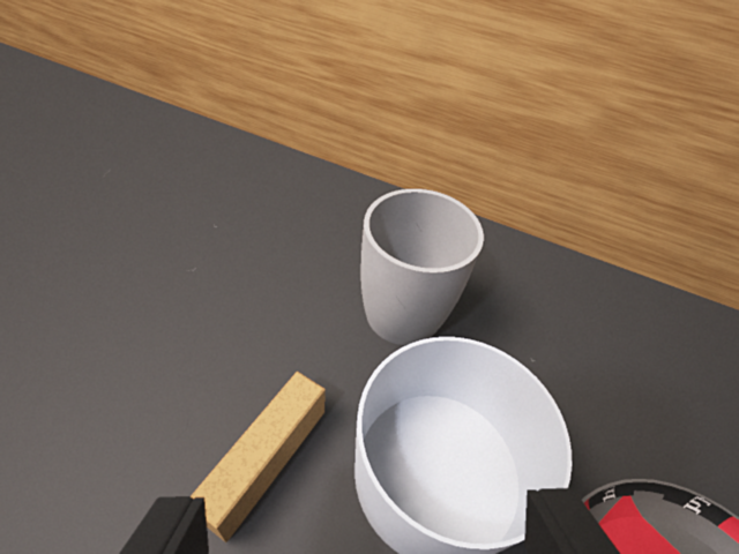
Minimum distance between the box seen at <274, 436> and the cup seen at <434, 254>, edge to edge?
0.046 metres.
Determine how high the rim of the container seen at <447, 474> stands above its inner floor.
0.045 metres.
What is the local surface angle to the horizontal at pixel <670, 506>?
44 deg.
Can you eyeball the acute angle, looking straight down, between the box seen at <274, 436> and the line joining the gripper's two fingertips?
57 deg.
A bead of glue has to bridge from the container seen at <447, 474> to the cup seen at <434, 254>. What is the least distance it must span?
0.021 metres.
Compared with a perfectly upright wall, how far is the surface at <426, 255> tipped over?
6 deg.
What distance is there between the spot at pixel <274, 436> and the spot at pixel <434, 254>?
0.122 metres.
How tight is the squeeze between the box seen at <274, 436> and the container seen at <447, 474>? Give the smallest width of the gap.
0.019 metres.
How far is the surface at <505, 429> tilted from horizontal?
86 deg.
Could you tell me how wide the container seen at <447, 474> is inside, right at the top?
0.072 metres.
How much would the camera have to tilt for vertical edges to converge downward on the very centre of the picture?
41 deg.
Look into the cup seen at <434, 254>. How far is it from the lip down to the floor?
0.060 metres.
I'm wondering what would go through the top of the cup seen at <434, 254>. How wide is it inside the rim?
0.049 metres.
